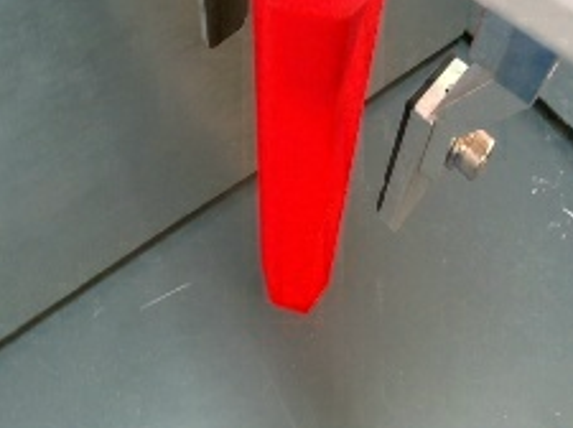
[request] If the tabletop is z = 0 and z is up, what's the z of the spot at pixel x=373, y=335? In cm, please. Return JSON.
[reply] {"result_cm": 0.0}
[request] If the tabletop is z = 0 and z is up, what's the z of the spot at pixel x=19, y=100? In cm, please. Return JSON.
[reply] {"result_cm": 6.9}
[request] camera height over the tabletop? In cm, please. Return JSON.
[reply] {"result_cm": 21.6}
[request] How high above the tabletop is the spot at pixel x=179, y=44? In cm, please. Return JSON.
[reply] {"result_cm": 6.2}
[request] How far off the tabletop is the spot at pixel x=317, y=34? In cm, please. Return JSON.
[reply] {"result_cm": 14.5}
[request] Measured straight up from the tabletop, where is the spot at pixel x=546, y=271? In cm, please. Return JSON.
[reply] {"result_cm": 0.0}
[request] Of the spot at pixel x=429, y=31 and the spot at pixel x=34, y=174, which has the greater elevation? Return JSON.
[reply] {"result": "spot at pixel x=34, y=174"}
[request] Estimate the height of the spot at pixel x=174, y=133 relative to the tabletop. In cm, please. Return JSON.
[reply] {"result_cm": 3.5}
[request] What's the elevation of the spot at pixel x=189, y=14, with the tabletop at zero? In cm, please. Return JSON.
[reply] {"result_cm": 7.0}
